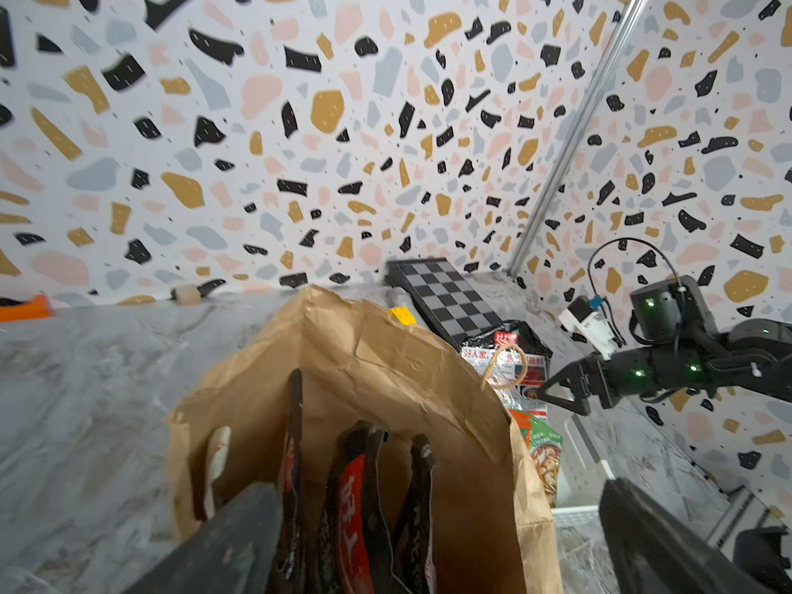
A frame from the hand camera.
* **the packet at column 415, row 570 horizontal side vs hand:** left
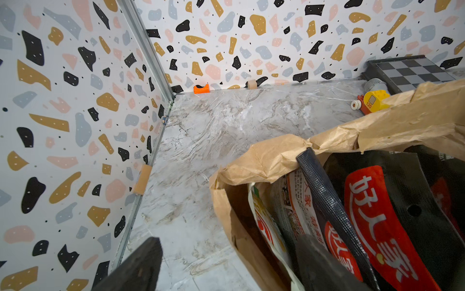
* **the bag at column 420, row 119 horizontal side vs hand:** right
